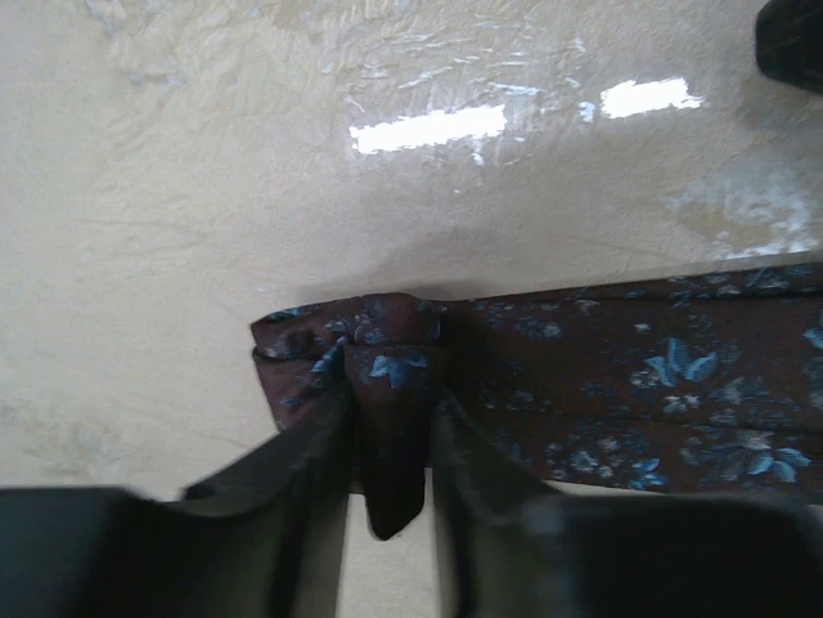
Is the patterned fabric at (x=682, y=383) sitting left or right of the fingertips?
Right.

